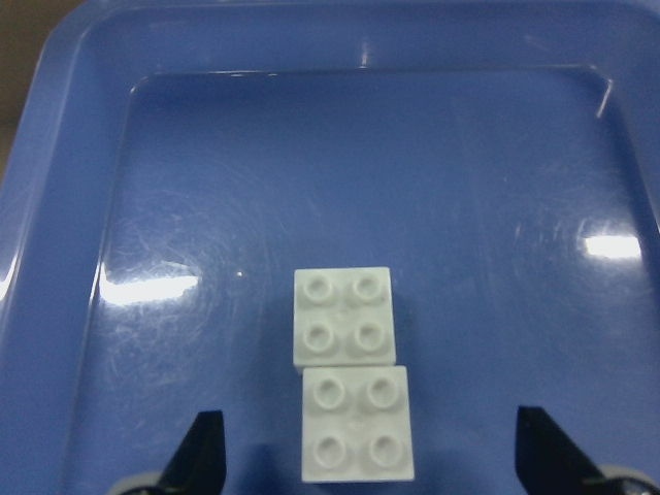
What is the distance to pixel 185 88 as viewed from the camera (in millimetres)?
217

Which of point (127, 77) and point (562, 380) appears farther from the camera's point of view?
point (127, 77)

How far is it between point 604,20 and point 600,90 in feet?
0.095

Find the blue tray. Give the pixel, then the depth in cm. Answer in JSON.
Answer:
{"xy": [206, 186], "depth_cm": 19.6}

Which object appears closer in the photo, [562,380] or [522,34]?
[562,380]

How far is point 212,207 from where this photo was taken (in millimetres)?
192

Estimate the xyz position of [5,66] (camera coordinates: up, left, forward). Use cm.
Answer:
(8.6, 15.5, 22.5)

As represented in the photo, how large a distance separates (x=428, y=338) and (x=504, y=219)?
5.8 cm

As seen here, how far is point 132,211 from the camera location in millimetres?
192

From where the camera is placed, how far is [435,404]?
161 mm

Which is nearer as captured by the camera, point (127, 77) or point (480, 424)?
point (480, 424)

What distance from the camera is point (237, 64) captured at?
0.217m

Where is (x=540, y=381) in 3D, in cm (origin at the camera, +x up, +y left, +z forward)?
(-4.6, -7.1, 16.3)

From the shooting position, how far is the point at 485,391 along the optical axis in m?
0.162

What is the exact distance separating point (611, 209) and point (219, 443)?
0.168 m

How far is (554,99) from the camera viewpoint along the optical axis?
0.695 ft

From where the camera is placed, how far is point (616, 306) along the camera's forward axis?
0.570ft

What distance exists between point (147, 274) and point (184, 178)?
0.141ft
